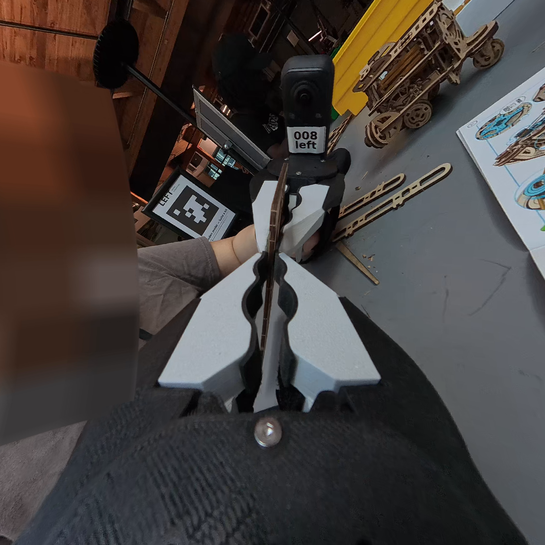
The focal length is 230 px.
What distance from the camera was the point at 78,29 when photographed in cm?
286.1

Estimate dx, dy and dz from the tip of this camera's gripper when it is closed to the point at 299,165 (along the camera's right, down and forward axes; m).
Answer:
(0.029, -0.098, 0.085)

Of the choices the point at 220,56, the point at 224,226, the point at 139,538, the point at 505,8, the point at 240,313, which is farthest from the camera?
the point at 220,56

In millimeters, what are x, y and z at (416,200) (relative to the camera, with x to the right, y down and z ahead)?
(127, -63, 201)

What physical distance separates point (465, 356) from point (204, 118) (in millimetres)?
964

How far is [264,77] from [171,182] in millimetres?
746

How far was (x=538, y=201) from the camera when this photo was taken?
11.5 cm

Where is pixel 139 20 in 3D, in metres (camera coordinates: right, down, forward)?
(-2.100, -3.978, 3.603)

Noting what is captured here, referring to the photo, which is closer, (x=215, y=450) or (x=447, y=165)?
(x=215, y=450)

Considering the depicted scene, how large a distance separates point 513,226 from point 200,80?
19.888 feet

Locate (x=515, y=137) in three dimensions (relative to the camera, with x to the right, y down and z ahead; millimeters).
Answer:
(159, -88, 149)

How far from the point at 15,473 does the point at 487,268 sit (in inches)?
16.35

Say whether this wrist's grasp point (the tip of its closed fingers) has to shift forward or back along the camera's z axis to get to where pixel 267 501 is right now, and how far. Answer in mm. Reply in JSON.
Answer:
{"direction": "back", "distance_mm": 112}

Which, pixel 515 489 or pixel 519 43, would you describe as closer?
pixel 515 489

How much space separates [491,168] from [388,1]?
454 millimetres

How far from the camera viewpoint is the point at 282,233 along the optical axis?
0.544ft

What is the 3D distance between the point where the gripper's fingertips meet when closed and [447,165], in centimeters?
16.8

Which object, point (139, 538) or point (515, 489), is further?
point (515, 489)

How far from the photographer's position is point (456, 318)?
4.88 inches

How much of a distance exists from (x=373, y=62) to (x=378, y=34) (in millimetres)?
278

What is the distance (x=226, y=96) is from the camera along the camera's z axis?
1.125 metres

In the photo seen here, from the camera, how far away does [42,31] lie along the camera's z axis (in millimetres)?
2475

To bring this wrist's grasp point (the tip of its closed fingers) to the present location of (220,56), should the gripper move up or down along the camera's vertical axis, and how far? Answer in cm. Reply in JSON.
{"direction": "up", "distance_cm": 103.3}

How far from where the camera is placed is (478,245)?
136mm

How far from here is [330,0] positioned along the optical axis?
166.53 inches

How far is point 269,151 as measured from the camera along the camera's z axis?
36.32 inches

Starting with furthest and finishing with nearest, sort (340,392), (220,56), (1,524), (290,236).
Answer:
1. (220,56)
2. (1,524)
3. (290,236)
4. (340,392)
